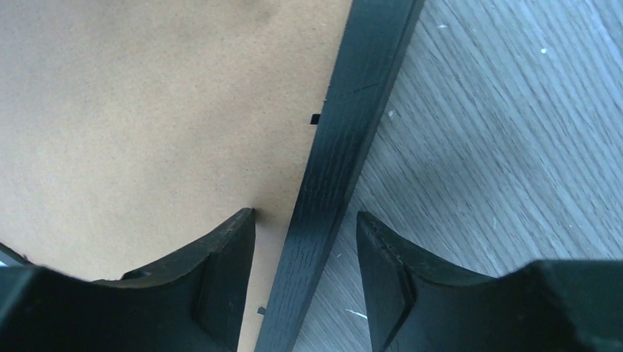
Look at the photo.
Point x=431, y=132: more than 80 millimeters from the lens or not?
yes
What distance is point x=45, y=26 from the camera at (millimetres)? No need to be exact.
156 millimeters
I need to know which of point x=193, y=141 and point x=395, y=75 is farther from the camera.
point x=193, y=141
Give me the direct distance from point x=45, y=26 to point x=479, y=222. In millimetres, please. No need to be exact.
223 millimeters
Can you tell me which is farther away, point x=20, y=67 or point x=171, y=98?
point x=20, y=67
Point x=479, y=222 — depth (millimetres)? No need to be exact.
131 millimeters
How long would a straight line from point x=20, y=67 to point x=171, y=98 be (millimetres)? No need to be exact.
107 millimeters
